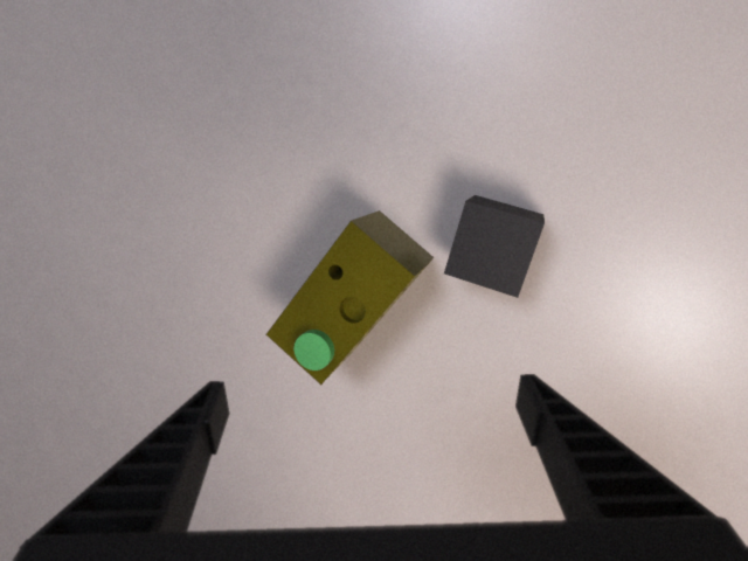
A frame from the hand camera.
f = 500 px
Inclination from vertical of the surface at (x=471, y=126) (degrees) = 90
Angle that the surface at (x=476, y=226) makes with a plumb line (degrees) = 90
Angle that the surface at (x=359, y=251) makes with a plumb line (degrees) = 90
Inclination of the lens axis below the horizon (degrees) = 67
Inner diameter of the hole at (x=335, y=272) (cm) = 1.1
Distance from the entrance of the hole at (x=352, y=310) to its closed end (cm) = 0.7
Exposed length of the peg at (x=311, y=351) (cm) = 0.8
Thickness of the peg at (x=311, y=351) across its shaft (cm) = 2.8
